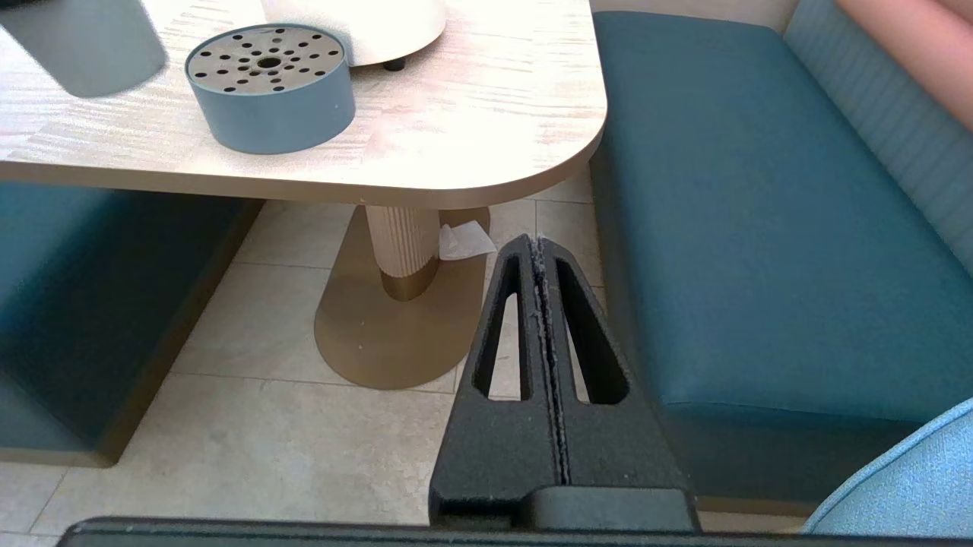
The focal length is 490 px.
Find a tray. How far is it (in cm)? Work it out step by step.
Location: (269, 88)
Endpoints: (198, 101), (349, 76)
Size in pixels = √((349 - 198)² + (101 - 76)²) = 153 px
Real size ≈ 11.1 cm
Depth = focal length × real size / size in pixels = 490 × 11.1 / 153 = 35.5 cm
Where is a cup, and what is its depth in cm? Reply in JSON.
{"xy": [83, 45], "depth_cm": 26.0}
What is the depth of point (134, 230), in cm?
87.7
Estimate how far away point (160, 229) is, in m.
0.95
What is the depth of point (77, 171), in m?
0.36
